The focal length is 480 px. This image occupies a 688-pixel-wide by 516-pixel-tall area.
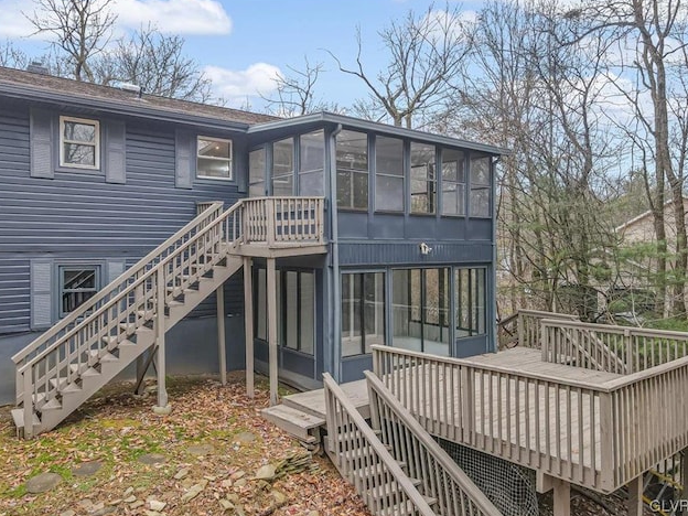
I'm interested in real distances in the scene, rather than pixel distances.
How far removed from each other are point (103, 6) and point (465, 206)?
50.1ft

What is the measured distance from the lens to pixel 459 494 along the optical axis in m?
5.90

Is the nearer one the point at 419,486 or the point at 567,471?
the point at 567,471

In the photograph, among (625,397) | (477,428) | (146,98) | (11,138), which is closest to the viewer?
(625,397)

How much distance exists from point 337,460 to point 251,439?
1225 mm

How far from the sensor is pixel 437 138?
9.81 meters

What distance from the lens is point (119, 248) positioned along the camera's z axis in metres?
9.12

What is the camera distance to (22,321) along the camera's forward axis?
8.17 m

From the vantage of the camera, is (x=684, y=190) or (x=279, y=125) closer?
(x=279, y=125)

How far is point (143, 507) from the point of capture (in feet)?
16.5

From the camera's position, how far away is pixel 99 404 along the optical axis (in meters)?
7.87

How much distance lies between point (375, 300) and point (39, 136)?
21.5ft

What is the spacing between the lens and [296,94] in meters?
22.0

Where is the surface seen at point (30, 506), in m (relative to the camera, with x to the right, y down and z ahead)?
(-3.20, 2.54, 4.92)

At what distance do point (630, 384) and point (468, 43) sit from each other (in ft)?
50.8

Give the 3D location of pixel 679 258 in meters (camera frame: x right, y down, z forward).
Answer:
(7.55, 0.01, 10.93)

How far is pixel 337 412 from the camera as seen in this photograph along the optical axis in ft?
21.7

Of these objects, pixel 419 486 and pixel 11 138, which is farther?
pixel 11 138

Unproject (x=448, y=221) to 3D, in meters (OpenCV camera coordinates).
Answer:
(2.29, -0.81, 10.63)

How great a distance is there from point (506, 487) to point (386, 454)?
4.99 feet

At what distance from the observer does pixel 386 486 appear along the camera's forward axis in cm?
592

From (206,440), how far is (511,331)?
973 centimetres

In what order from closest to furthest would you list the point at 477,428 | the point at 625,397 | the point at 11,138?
the point at 625,397, the point at 477,428, the point at 11,138
